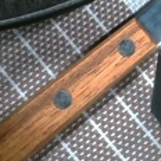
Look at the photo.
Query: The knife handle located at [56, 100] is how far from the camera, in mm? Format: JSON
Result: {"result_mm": 125}
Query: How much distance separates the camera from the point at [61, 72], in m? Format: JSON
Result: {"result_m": 0.132}
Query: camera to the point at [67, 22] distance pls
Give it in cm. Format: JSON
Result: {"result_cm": 13.7}
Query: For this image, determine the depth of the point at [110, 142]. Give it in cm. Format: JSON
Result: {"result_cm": 13.4}
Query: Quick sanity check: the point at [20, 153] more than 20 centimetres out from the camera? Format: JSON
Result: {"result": false}
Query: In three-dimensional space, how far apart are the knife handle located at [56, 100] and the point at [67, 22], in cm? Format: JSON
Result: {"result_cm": 3.6}
